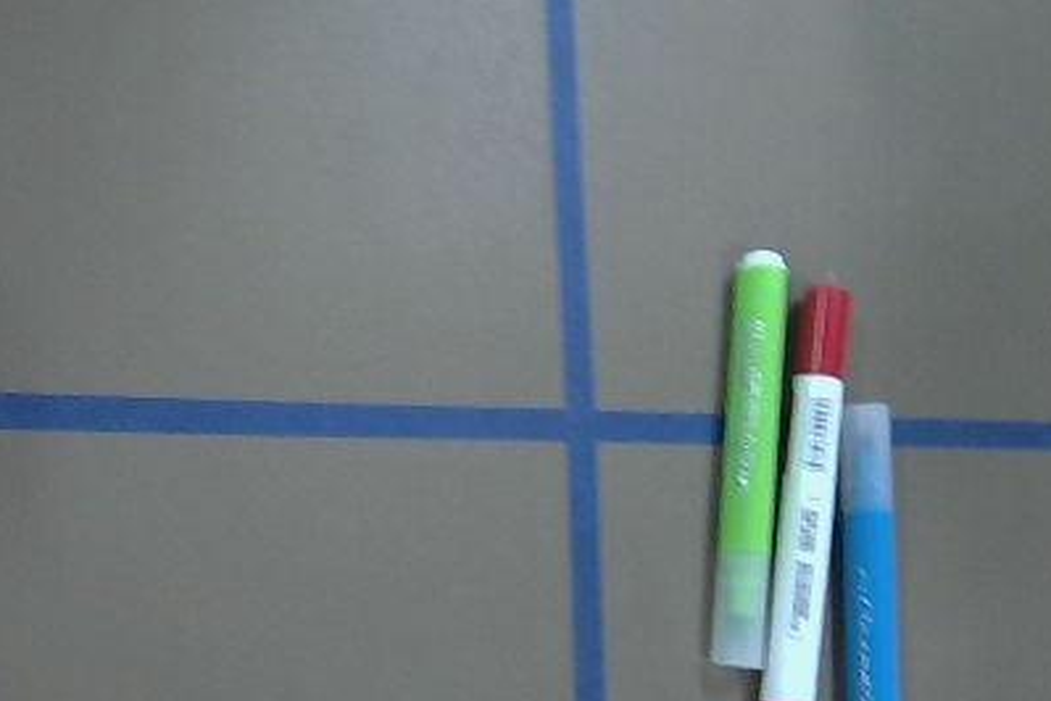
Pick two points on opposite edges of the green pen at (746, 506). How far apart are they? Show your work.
Actual size ~ 13.0 cm
Endpoints: (737, 665), (762, 252)
Size in the image = sqrt((762 - 737)**2 + (665 - 252)**2) = 414 px
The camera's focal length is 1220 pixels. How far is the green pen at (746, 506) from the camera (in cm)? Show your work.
Distance = focal length * actual size / size in the image = 1220 * 13.0 / 414 = 38.3 cm
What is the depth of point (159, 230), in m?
0.345
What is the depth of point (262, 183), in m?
0.356
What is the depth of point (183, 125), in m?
0.352
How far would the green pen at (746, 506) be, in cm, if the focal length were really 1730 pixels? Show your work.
Distance = focal length * actual size / size in the image = 1730 * 13.0 / 414 = 54.3 cm
